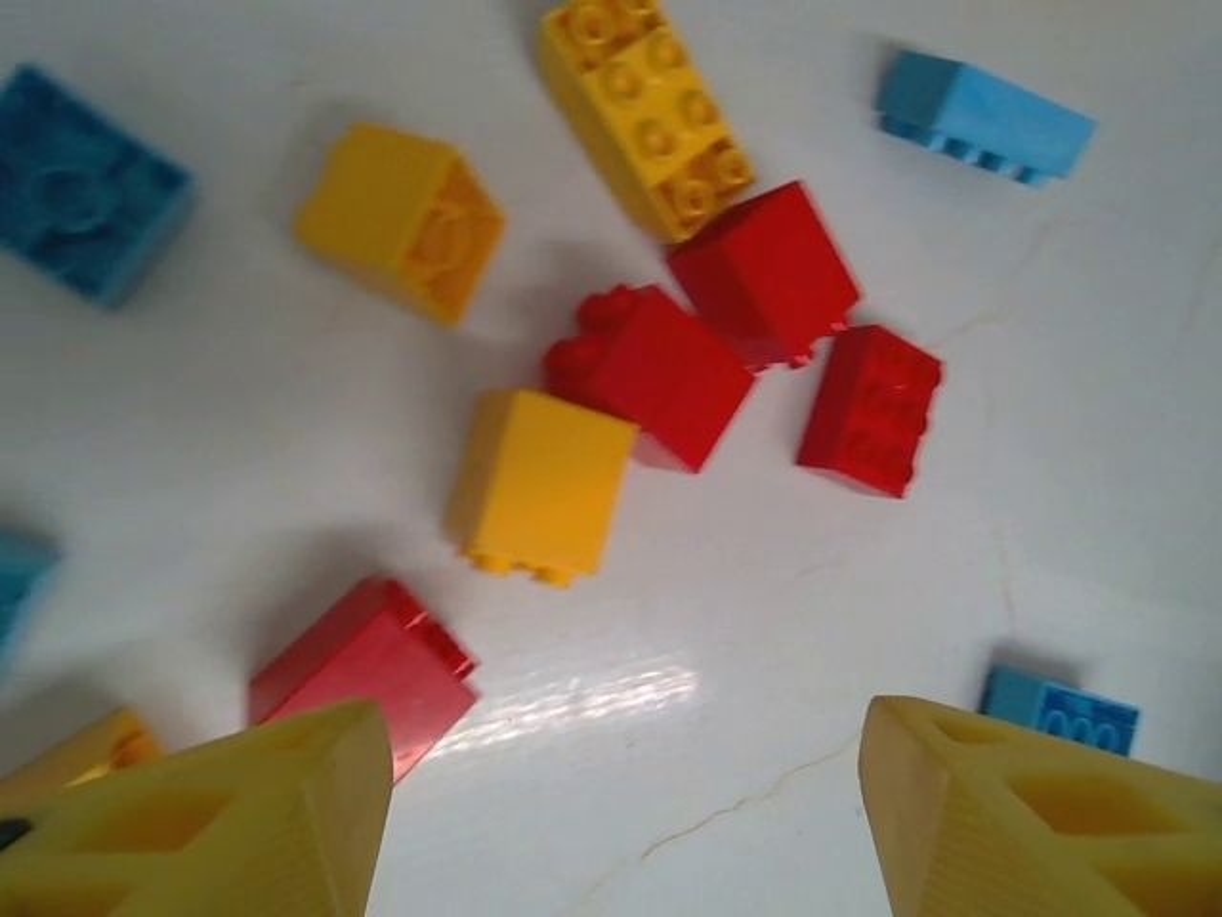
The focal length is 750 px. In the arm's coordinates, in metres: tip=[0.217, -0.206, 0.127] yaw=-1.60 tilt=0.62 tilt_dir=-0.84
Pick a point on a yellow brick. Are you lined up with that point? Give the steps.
Yellow brick: pixel (539, 484)
Where the gripper would land if it went straight down: (423, 580)
Gap right in the picture ≈ 0.020 m
Gap up in the picture ≈ 0.026 m
Picture right, in the arm's axes = (cos(yaw), sin(yaw)) = (cos(-1.60), sin(-1.60)) = (-0.029, -1.000)
Picture up, in the arm's axes = (-sin(yaw), cos(yaw)) = (1.000, -0.029)
Move = gap right × picture right + gap up × picture up = 0.020 × (-0.029, -1.000) + 0.026 × (1.000, -0.029) = (0.025, -0.021) m
New position = tip + move = (0.217, -0.206) + (0.025, -0.021) = (0.242, -0.227) m
Distance to move = √(0.025² + (-0.021)²) = 0.033 m
Lined up (within 0.02 m)? 0.033 ≥ 0.02, so no
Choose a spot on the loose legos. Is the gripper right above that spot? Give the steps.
Loose legos: pixel (869, 405)
Where the gripper would land if it went straight down: (423, 580)
Gap right in the picture ≈ 0.130 m
Gap up in the picture ≈ 0.044 m
Picture right, in the arm's axes = (cos(yaw), sin(yaw)) = (cos(-1.60), sin(-1.60)) = (-0.029, -1.000)
Picture up, in the arm's axes = (-sin(yaw), cos(yaw)) = (1.000, -0.029)
Move = gap right × picture right + gap up × picture up = 0.130 × (-0.029, -1.000) + 0.044 × (1.000, -0.029) = (0.040, -0.131) m
New position = tip + move = (0.217, -0.206) + (0.040, -0.131) = (0.257, -0.337) m
Distance to move = √(0.040² + (-0.131)²) = 0.137 m
Lined up (within 0.02 m)? 0.137 ≥ 0.02, so no
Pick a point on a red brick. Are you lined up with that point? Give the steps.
Red brick: pixel (648, 375)
Where the gripper would land if it went straight down: (423, 580)
Gap right in the picture ≈ 0.049 m
Gap up in the picture ≈ 0.051 m
Picture right, in the arm's axes = (cos(yaw), sin(yaw)) = (cos(-1.60), sin(-1.60)) = (-0.029, -1.000)
Picture up, in the arm's axes = (-sin(yaw), cos(yaw)) = (1.000, -0.029)
Move = gap right × picture right + gap up × picture up = 0.049 × (-0.029, -1.000) + 0.051 × (1.000, -0.029) = (0.050, -0.050) m
New position = tip + move = (0.217, -0.206) + (0.050, -0.050) = (0.267, -0.256) m
Distance to move = √(0.050² + (-0.050)²) = 0.071 m
Lined up (within 0.02 m)? 0.071 ≥ 0.02, so no
